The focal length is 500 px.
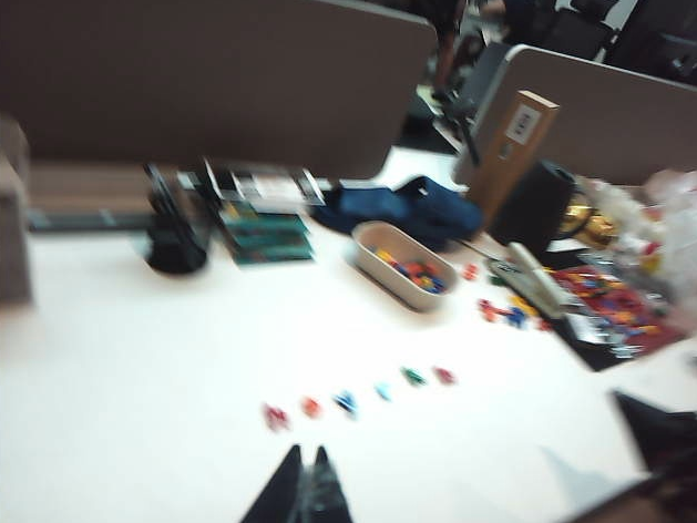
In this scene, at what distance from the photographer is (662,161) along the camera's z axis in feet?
4.58

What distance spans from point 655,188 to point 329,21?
113.9cm

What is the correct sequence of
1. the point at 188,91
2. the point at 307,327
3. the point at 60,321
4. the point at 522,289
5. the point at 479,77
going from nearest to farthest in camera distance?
the point at 60,321 < the point at 307,327 < the point at 188,91 < the point at 522,289 < the point at 479,77

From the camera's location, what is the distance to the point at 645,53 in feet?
4.04

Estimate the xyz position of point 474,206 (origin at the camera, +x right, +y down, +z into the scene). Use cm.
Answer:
(24.4, -10.6, 96.6)

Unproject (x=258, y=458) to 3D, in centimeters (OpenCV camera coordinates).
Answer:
(-9.1, 19.9, 51.1)

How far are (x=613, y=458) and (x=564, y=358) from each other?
178 mm

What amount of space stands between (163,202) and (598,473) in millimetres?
651

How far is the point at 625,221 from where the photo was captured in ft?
4.07

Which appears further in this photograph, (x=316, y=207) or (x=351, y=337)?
(x=316, y=207)

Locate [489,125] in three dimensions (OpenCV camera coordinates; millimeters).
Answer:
(283, -273, 1010)

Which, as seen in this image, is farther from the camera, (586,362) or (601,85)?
(601,85)

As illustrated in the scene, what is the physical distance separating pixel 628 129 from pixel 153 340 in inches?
46.78

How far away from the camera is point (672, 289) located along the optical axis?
1111 mm

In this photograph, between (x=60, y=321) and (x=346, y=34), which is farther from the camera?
(x=346, y=34)

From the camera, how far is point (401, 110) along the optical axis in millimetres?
927

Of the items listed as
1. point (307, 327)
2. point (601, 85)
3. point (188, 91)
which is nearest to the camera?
point (307, 327)

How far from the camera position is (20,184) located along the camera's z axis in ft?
1.58

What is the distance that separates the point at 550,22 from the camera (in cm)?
216.2

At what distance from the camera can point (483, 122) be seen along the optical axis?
99.6 cm

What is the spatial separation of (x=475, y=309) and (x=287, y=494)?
31.12 inches

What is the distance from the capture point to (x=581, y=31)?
210.0 centimetres

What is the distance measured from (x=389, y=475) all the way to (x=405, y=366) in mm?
169
